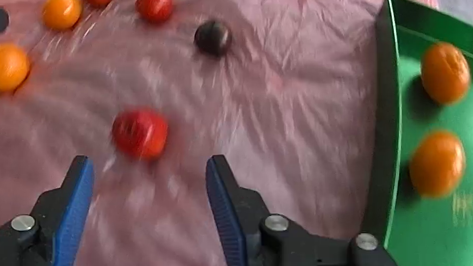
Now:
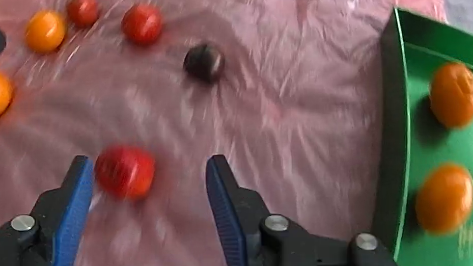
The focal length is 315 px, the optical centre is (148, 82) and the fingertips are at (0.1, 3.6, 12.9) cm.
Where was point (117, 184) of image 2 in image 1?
[133, 143]
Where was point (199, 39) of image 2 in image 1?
[208, 17]
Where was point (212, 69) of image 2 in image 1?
[221, 43]
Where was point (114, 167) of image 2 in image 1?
[130, 127]
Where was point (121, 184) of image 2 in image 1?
[137, 143]
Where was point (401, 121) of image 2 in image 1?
[393, 97]
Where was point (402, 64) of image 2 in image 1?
[394, 46]
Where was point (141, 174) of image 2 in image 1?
[156, 134]
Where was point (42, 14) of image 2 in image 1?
out of view
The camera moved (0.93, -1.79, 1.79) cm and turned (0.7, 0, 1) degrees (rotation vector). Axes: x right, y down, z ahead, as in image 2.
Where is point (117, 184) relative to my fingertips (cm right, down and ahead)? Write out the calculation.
Same point in image 1: (133, 143)
Lens distortion: too large to triangulate
Estimated depth ≈ 17.0 cm
Right of the camera ≈ -1.7 cm
Down from the camera ≈ 5.7 cm
Offset = (right, down, depth) - fingertips = (-1.7, 5.7, 17.0) - (0.1, 3.6, 12.9) = (-1.8, 2.1, 4.1) cm
Between the fingers? no
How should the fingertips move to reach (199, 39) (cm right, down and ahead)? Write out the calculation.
Same point in image 1: (208, 17)
Lens distortion: too large to triangulate
Estimated depth ≈ 23.2 cm
Right of the camera = (x - centre x) · depth / focal length = (199 - 148) · 23.2 / 315 = 3.8 cm
Down from the camera = (y - centre y) · depth / focal length = (39 - 82) · 23.2 / 315 = -3.2 cm
Offset = (right, down, depth) - fingertips = (3.8, -3.2, 23.2) - (0.1, 3.6, 12.9) = (3.7, -6.8, 10.3) cm
Between the fingers? no
